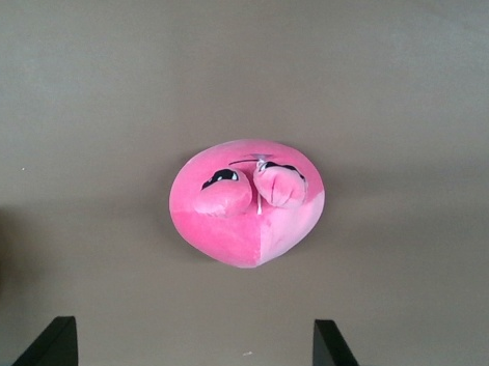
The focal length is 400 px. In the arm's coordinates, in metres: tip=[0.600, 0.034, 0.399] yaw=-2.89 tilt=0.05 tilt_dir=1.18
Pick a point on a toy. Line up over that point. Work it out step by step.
Toy: pixel (247, 198)
Where the gripper would land: (219, 208)
Gap right in the image ≈ 0.027 m
Gap up in the image ≈ 0.010 m
Image right, in the arm's axes = (cos(yaw), sin(yaw)) = (cos(-2.89), sin(-2.89)) = (-0.969, -0.249)
Image up, in the arm's axes = (-sin(yaw), cos(yaw)) = (0.249, -0.969)
Move = gap right × image right + gap up × image up = 0.027 × (-0.969, -0.249) + 0.010 × (0.249, -0.969) = (-0.024, -0.016) m
New position = tip + move = (0.600, 0.034) + (-0.024, -0.016) = (0.576, 0.018) m
Distance to move = √((-0.024)² + (-0.016)²) = 0.029 m
Lined up before moving (within 0.02 m)? 0.029 ≥ 0.02, so no
